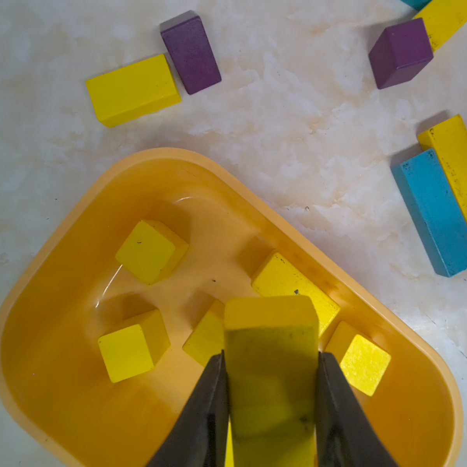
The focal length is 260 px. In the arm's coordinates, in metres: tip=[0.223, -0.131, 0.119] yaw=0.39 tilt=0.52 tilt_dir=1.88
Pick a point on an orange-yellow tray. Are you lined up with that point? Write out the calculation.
Orange-yellow tray: pixel (174, 156)
Spot straight below the gripper: (267, 371)
Gap right in the picture ≈ -0.048 m
Gap up in the picture ≈ 0.087 m
Picture right, in the arm's axes = (cos(yaw), sin(yaw)) = (cos(0.39), sin(0.39)) = (0.925, 0.380)
Picture up, in the arm's axes = (-sin(yaw), cos(yaw)) = (-0.380, 0.925)
Move = gap right × picture right + gap up × picture up = -0.048 × (0.925, 0.380) + 0.087 × (-0.380, 0.925) = (-0.077, 0.062) m
New position = tip + move = (0.223, -0.131) + (-0.077, 0.062) = (0.146, -0.069) m
Length of the move = √((-0.077)² + 0.062²) = 0.099 m
Lined up (within 0.02 m)? 0.099 ≥ 0.02, so no
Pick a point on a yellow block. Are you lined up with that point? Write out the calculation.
Yellow block: pixel (271, 323)
Spot straight below the gripper: (267, 371)
Gap right in the picture ≈ 0.001 m
Gap up in the picture ≈ 0.021 m
Picture right, in the arm's axes = (cos(yaw), sin(yaw)) = (cos(0.39), sin(0.39)) = (0.925, 0.380)
Picture up, in the arm's axes = (-sin(yaw), cos(yaw)) = (-0.380, 0.925)
Move = gap right × picture right + gap up × picture up = 0.001 × (0.925, 0.380) + 0.021 × (-0.380, 0.925) = (-0.007, 0.020) m
New position = tip + move = (0.223, -0.131) + (-0.007, 0.020) = (0.216, -0.111) m
Length of the move = √((-0.007)² + 0.020²) = 0.021 m
Lined up (within 0.02 m)? 0.021 ≥ 0.02, so no
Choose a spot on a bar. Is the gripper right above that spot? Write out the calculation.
Bar: pixel (463, 178)
Spot straight below the gripper: (267, 371)
Gap right in the picture ≈ 0.156 m
Gap up in the picture ≈ 0.086 m
Picture right, in the arm's axes = (cos(yaw), sin(yaw)) = (cos(0.39), sin(0.39)) = (0.925, 0.380)
Picture up, in the arm's axes = (-sin(yaw), cos(yaw)) = (-0.380, 0.925)
Move = gap right × picture right + gap up × picture up = 0.156 × (0.925, 0.380) + 0.086 × (-0.380, 0.925) = (0.112, 0.139) m
New position = tip + move = (0.223, -0.131) + (0.112, 0.139) = (0.335, 0.008) m
Length of the move = √(0.112² + 0.139²) = 0.179 m
Lined up (within 0.02 m)? 0.179 ≥ 0.02, so no
